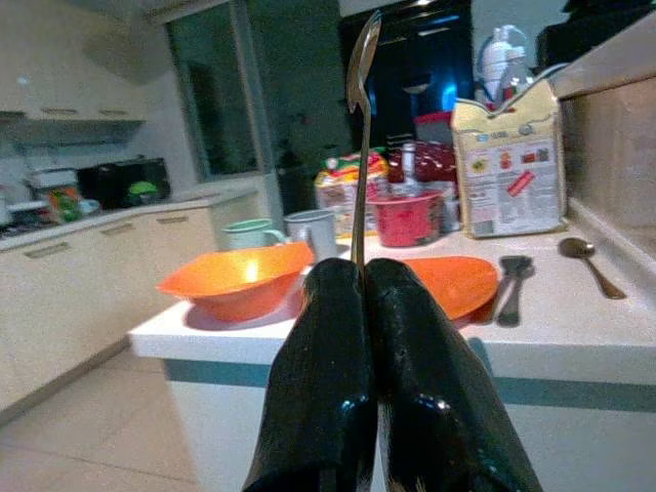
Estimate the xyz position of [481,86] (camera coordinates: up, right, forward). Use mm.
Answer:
(317, 312, 841)

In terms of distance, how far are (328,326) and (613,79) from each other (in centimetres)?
43.9

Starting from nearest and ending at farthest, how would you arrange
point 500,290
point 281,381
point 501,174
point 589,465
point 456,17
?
point 281,381, point 589,465, point 500,290, point 501,174, point 456,17

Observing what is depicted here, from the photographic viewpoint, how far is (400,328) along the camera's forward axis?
2.69 inches

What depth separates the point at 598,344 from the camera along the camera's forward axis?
0.33 metres

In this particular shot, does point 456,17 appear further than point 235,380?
Yes

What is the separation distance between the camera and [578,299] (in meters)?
0.41

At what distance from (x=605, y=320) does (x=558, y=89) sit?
1.232 feet

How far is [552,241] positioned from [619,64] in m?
0.29

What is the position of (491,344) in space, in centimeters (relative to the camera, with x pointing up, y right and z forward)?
(-8.9, 14.2, 35.9)

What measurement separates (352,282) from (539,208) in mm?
632

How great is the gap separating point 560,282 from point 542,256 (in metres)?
0.10

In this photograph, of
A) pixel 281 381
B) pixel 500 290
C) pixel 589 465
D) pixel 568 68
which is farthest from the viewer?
pixel 568 68

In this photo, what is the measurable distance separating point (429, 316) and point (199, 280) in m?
0.51

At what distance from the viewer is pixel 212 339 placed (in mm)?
458

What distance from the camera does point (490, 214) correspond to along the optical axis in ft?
2.13

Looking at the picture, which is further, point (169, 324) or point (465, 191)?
point (465, 191)

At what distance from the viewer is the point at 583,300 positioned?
0.40 metres

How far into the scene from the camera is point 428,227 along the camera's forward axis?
677 mm

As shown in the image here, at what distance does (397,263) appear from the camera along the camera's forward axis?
0.09 metres

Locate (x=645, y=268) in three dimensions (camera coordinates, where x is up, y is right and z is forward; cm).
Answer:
(-2.4, 30.2, 39.3)

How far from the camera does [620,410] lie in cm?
34.7

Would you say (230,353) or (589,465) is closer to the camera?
(589,465)
